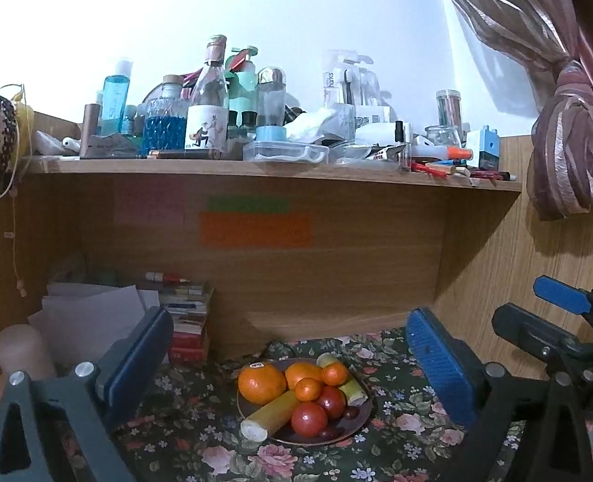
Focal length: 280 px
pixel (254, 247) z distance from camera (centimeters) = 52.1
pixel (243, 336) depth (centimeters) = 55.2
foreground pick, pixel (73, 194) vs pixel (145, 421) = pixel (145, 421)
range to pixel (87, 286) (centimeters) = 35.7
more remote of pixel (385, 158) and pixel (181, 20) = pixel (181, 20)
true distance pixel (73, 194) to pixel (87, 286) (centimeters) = 19.1
